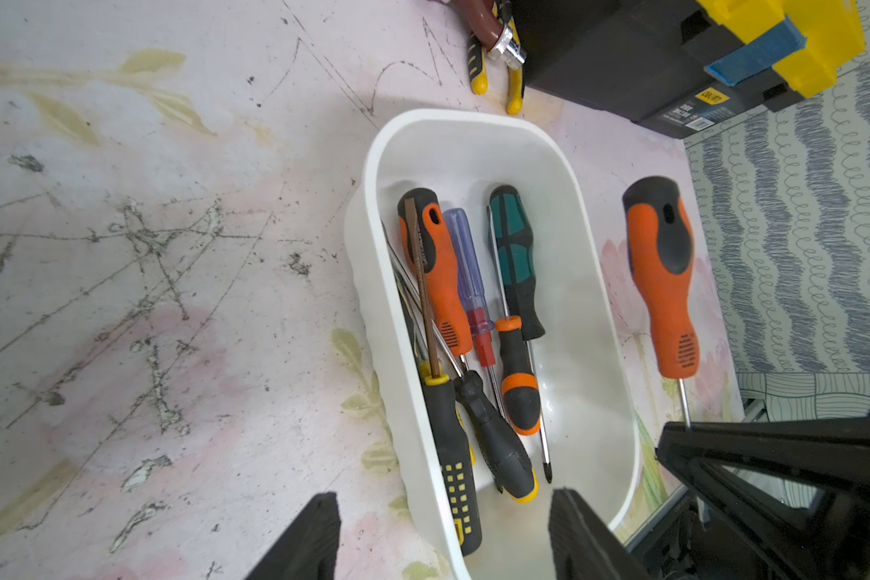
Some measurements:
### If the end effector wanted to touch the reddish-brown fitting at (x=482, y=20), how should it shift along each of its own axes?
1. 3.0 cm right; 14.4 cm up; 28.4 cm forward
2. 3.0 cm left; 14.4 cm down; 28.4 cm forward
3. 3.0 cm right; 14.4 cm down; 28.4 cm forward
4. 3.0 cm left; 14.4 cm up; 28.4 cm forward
1

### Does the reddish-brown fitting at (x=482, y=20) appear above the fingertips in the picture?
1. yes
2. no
1

